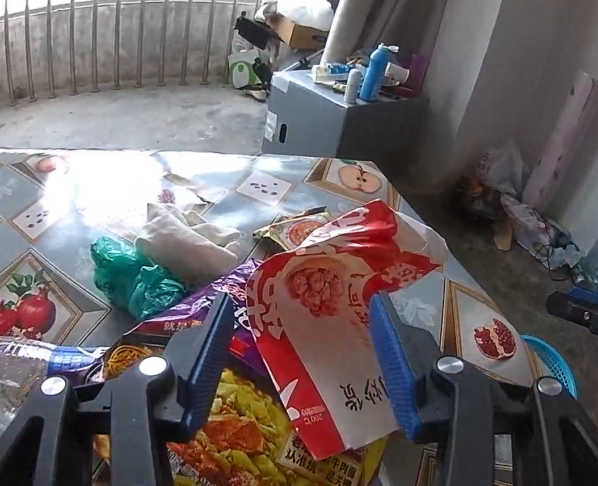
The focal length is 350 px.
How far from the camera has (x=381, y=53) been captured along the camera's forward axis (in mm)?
945

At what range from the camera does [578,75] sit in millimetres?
1010

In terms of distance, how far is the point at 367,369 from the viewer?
9.15 inches

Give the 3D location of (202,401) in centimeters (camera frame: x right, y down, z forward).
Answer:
(-2.4, 4.0, 7.8)

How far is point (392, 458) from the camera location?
221 millimetres

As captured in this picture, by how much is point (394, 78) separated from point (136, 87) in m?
1.609

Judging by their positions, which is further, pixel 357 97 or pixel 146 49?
pixel 146 49

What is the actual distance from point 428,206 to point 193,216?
1.249m

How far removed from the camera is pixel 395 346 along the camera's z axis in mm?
89

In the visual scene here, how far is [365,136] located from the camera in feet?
3.694

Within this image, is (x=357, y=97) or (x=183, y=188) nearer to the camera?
(x=183, y=188)

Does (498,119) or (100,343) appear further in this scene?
(498,119)

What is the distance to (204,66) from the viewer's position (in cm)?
203.8

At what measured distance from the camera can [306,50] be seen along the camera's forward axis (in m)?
1.519

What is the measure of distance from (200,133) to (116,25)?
3.272ft

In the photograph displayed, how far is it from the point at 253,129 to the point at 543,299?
151.2 cm

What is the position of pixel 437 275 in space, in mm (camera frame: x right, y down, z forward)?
(159, 39, 380)

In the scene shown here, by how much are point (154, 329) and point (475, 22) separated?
1491 mm

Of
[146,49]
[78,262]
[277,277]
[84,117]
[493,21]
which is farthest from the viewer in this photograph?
[146,49]

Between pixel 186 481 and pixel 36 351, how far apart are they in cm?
12.8

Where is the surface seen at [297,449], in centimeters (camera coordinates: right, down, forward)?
(-0.1, 11.1, 16.3)

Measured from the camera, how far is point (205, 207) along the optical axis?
0.396 meters

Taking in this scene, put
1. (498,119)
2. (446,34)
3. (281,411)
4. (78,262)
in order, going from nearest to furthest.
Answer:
(281,411)
(78,262)
(446,34)
(498,119)
